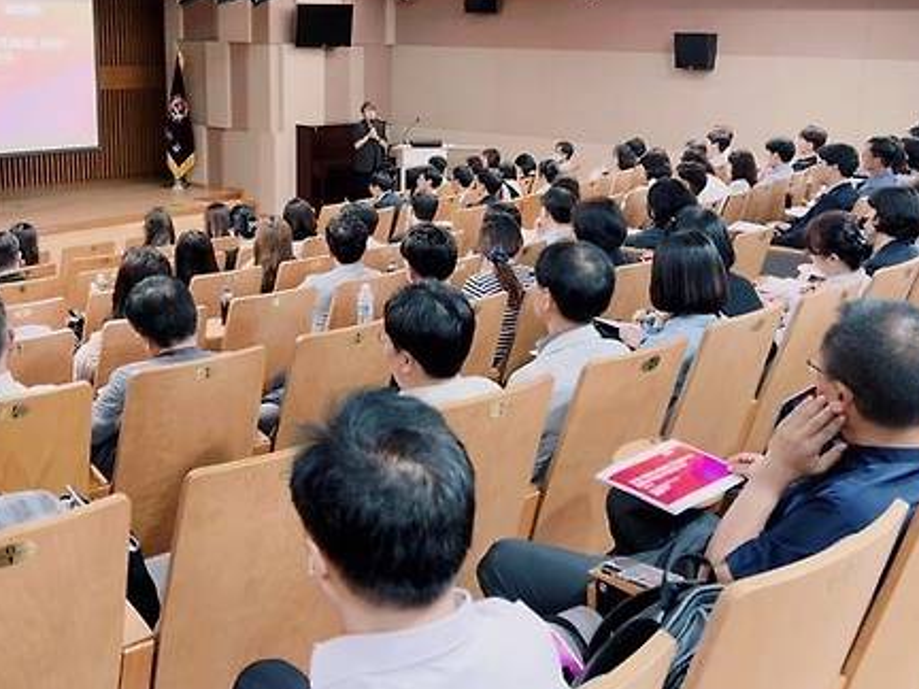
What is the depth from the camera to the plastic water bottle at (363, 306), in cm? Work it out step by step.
Opposite edges: (365, 282), (363, 324)
True span parallel to the image plane ≈ 19.8 cm
Span in the image = √((365 − 363)² + (324 − 282)²) = 42 px
Focal length ≈ 940 px
Distance from the camera = focal length × true span ÷ span in the image = 940 × 19.8 ÷ 42 = 443.1 cm
